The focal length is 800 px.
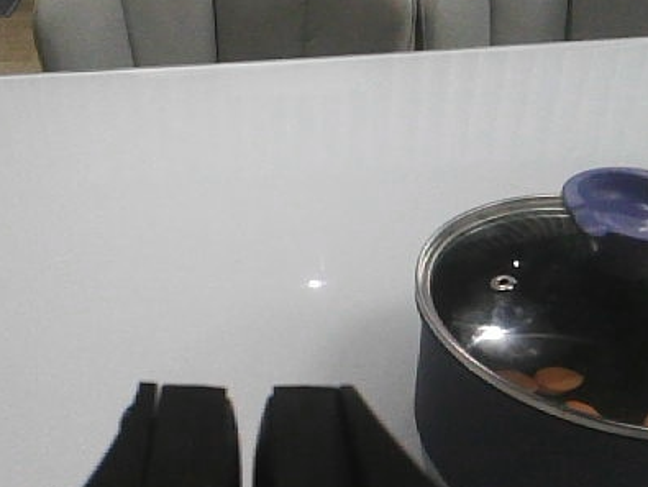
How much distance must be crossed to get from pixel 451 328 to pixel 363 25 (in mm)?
794

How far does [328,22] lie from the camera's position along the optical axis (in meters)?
1.096

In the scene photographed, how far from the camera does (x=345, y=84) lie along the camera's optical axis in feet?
2.673

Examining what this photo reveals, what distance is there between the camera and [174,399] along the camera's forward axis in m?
0.104

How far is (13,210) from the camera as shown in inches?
23.74

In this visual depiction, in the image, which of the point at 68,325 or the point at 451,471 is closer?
the point at 451,471

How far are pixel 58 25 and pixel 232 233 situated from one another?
542 mm

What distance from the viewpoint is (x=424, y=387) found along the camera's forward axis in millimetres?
383

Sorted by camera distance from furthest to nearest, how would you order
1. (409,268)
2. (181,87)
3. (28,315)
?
(181,87) > (409,268) > (28,315)

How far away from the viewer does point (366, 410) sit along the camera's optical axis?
0.106m

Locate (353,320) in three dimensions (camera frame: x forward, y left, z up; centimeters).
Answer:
(49.2, -1.8, -4.7)

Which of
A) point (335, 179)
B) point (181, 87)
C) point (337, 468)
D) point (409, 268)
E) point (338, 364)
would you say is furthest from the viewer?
point (181, 87)

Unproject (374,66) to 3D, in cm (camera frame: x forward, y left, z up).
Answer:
(85.6, -5.3, 18.6)

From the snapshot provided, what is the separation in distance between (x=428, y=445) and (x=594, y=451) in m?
0.095

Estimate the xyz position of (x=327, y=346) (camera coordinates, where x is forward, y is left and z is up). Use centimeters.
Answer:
(46.9, -0.2, -6.0)

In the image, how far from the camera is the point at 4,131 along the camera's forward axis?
712 millimetres

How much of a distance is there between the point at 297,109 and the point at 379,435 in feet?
2.246

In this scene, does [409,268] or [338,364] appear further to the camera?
[409,268]

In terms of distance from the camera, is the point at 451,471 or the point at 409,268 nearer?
the point at 451,471

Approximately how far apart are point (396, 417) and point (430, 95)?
1.452 feet

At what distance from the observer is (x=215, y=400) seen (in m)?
0.105

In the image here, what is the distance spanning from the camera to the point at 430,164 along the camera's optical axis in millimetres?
672

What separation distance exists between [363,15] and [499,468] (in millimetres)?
826
